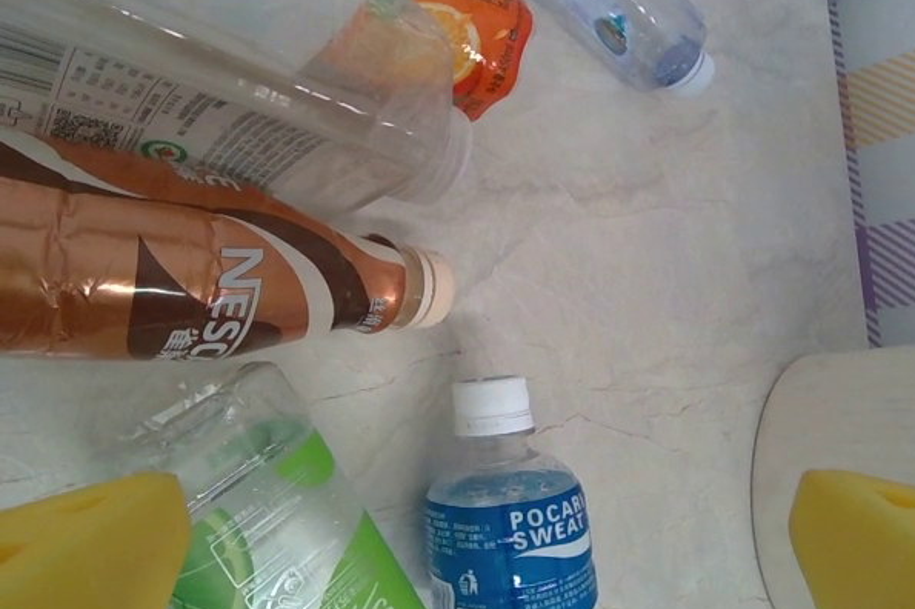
Knock the blue-labelled Pocari Sweat bottle near x=508, y=552 into the green-labelled bottle near x=294, y=568: which way does the green-labelled bottle near x=294, y=568 go on camera, right or left?
Answer:
left
Which way, left or right, is the wrong direction to pan the camera to centre the green-labelled bottle near x=294, y=568?
Answer:
right
